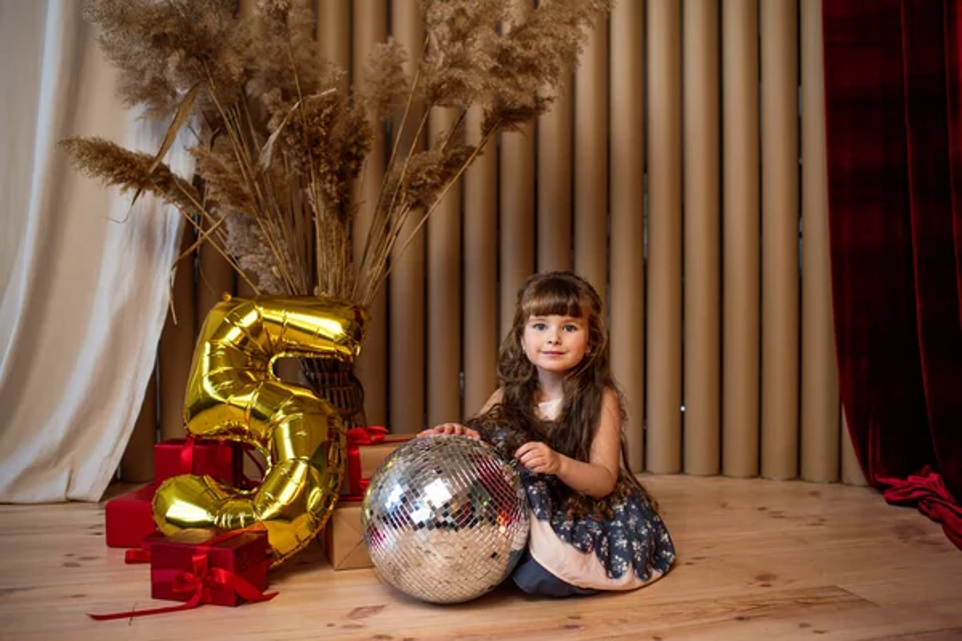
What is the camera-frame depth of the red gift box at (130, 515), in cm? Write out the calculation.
Edges: (132, 490), (132, 548)
Real size across the line of sight ≈ 11.8 cm
Size in pixels = 548 − 490 = 58 px
Focal length ≈ 850 px
Distance from the camera = focal length × real size / size in pixels = 850 × 11.8 / 58 = 172.9 cm
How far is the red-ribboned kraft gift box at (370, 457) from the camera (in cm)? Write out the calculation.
Edges: (402, 434), (347, 500)
Real size across the line of sight ≈ 17.5 cm
Size in pixels = √((402 − 347)² + (500 − 434)²) = 86 px
Distance from the camera = focal length × real size / size in pixels = 850 × 17.5 / 86 = 173.0 cm
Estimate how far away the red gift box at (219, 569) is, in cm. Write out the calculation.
Edges: (150, 573), (269, 565)
Real size across the line of sight ≈ 19.6 cm
Size in pixels = √((269 − 150)² + (573 − 565)²) = 119 px
Distance from the camera = focal length × real size / size in pixels = 850 × 19.6 / 119 = 140.0 cm
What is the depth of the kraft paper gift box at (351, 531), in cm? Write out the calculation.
Edges: (341, 502), (351, 570)
Real size across the line of sight ≈ 13.0 cm
Size in pixels = √((351 − 341)² + (570 − 502)²) = 69 px
Distance from the camera = focal length × real size / size in pixels = 850 × 13.0 / 69 = 160.1 cm
